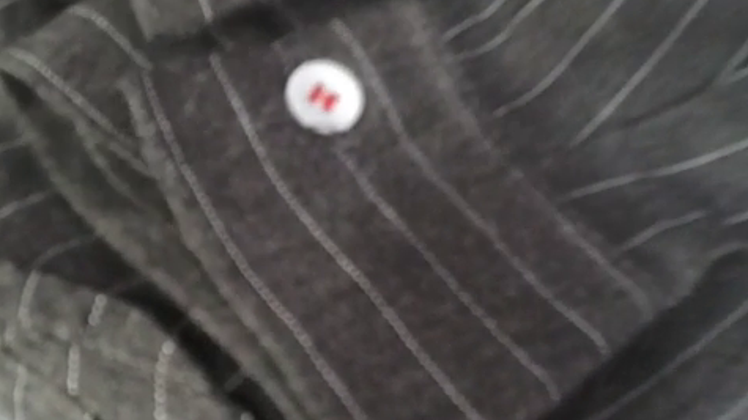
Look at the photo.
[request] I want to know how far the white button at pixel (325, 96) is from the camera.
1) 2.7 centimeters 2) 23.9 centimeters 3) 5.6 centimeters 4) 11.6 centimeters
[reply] 4)
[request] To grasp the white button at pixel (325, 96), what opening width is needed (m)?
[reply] 0.012 meters.
